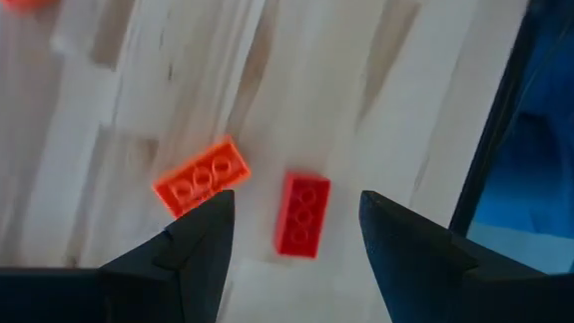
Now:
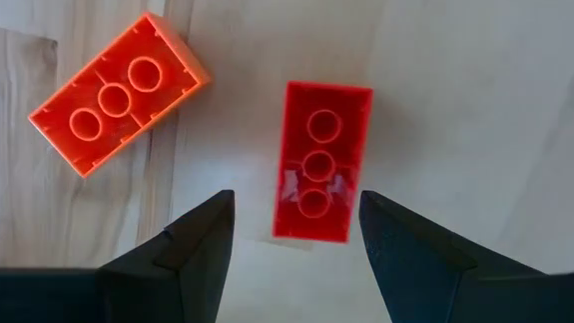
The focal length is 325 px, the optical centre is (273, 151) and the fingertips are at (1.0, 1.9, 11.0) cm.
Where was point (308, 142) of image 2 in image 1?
[300, 204]
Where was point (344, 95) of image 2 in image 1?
[318, 182]
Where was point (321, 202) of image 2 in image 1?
[303, 235]
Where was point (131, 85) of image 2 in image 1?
[211, 172]
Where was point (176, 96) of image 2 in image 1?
[233, 179]
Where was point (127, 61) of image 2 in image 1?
[211, 159]
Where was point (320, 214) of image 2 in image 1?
[303, 241]
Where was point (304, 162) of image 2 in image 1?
[297, 214]
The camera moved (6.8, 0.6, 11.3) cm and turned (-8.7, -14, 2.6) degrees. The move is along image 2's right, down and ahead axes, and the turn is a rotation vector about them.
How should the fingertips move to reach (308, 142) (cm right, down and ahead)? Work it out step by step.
Match in image 1: (300, 204)
Lens distortion: small
With the camera's turn undone = (300, 204) rotated by (8.7, 14, -2.6) degrees = (384, 152)
Disparity in x = 384 - 308 = 76 px
Pixels from centre = 384 - 273 = 111 px
Depth = (focal length * move right - pixels from centre * move ahead) / disparity = (325 * 6.8 - 111 * 11.3) / 76 = (2210 - 1254.3) / 76 = 955.7 / 76 = 12.6 cm
Right of the camera = (x - centre x) * depth / focal length = (308 - 273) * 12.6 / 325 = 1.4 cm
Down from the camera = (y - centre y) * depth / focal length = (142 - 151) * 12.6 / 325 = -0.3 cm
From the fingertips = (right, down, depth) - fingertips = (1.4, -0.3, 12.6) - (1.0, 1.9, 11.0) = (0.4, -2.2, 1.6) cm
Between the fingers? no
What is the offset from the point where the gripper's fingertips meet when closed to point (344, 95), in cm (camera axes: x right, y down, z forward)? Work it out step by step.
Match in image 1: (318, 182)
Lens distortion: small
With the camera's turn undone = (318, 182) rotated by (8.7, 14, -2.6) degrees = (404, 129)
Disparity in x = 404 - 344 = 60 px
Pixels from centre = 404 - 273 = 131 px
Depth = (focal length * move right - pixels from centre * move ahead) / disparity = (325 * 6.8 - 131 * 11.3) / 60 = (2210 - 1480.3) / 60 = 729.7 / 60 = 12.2 cm
Right of the camera = (x - centre x) * depth / focal length = (344 - 273) * 12.2 / 325 = 2.7 cm
Down from the camera = (y - centre y) * depth / focal length = (95 - 151) * 12.2 / 325 = -2.1 cm
From the fingertips = (right, down, depth) - fingertips = (2.7, -2.1, 12.2) - (1.0, 1.9, 11.0) = (1.7, -4.0, 1.2) cm
Between the fingers? no
